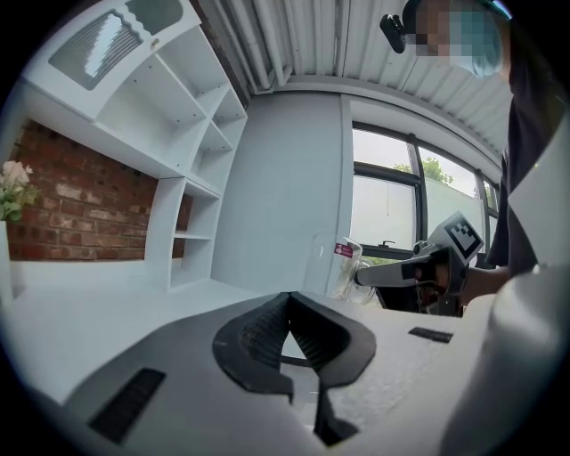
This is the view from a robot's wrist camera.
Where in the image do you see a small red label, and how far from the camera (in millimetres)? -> (345,252), 163 mm
